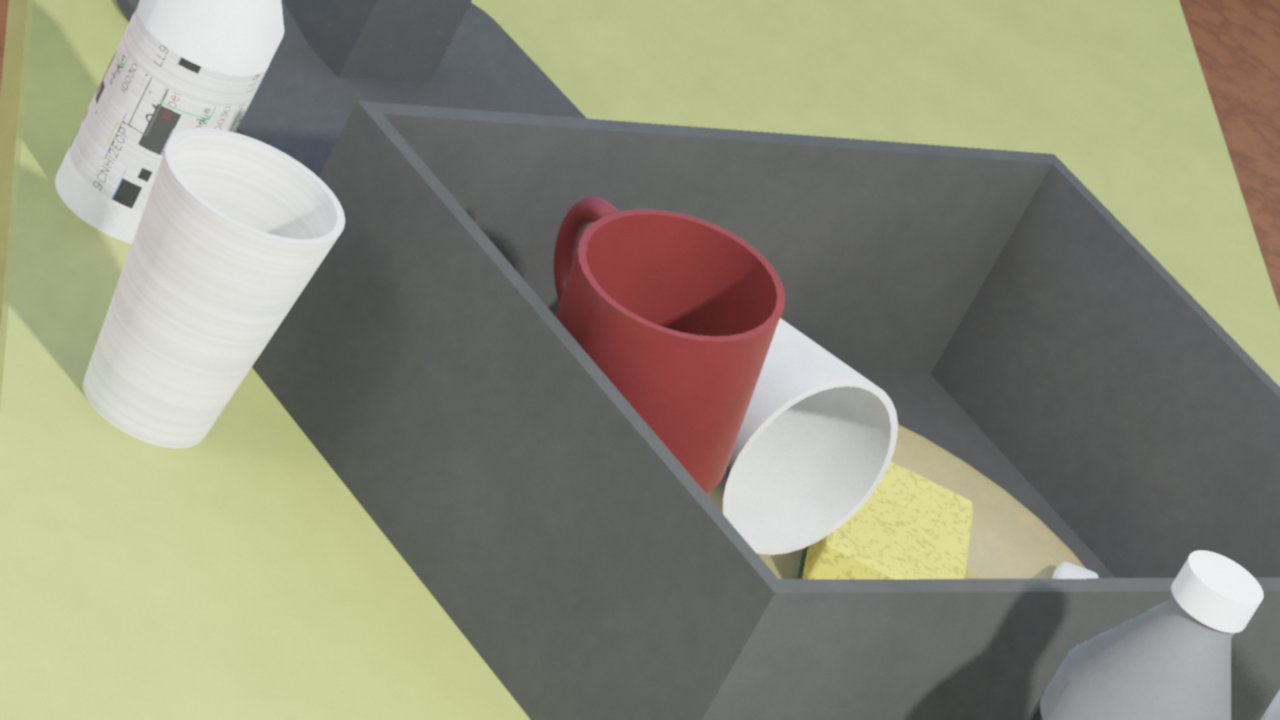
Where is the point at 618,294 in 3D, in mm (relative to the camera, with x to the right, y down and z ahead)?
(-8, -25, 2095)

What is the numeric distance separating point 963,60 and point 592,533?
0.800 m

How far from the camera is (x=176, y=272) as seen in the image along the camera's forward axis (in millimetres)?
2023

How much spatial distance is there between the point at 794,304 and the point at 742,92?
279 mm

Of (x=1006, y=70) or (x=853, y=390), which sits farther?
(x=1006, y=70)

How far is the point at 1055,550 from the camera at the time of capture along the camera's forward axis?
2295mm

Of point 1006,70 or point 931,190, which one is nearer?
point 931,190

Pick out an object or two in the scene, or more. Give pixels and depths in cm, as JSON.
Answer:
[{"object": "cup", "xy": [206, 282], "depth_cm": 202.0}]

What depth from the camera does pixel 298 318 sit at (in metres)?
2.127

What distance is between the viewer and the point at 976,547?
2.281 meters

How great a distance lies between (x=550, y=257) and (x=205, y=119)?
0.517 feet

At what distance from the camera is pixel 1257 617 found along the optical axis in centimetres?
212.1

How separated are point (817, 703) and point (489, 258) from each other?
21.3 cm

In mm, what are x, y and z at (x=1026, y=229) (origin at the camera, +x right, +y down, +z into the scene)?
(170, -57, 2378)

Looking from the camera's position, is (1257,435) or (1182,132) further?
(1182,132)

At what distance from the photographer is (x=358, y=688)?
198.5 cm

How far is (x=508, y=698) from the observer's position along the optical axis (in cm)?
202.7

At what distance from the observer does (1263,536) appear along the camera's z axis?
7.461ft
